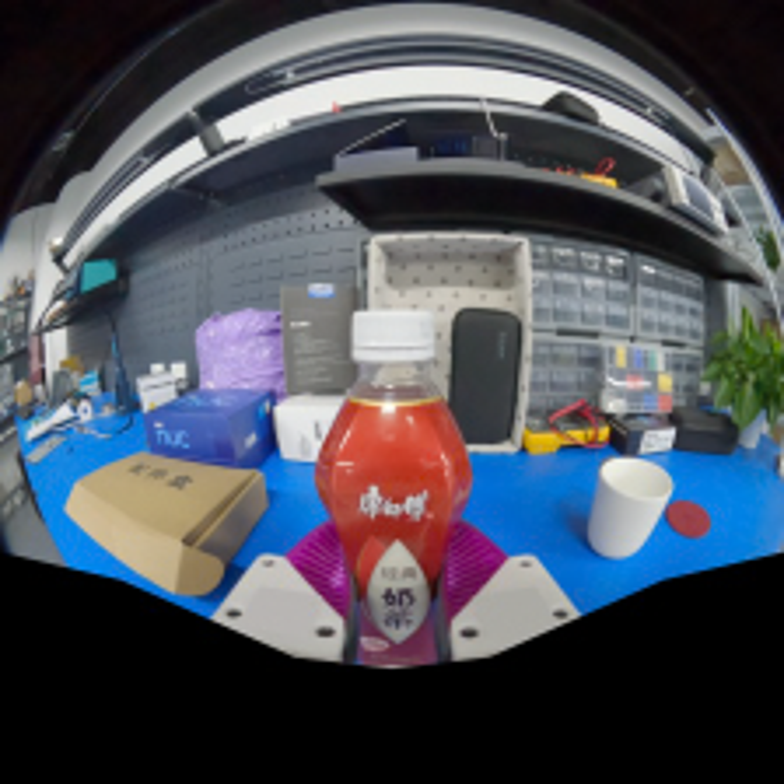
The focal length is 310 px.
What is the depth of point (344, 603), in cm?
7.4
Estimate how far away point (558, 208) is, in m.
0.442
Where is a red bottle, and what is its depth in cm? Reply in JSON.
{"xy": [393, 470], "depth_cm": 8.8}
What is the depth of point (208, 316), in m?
0.811
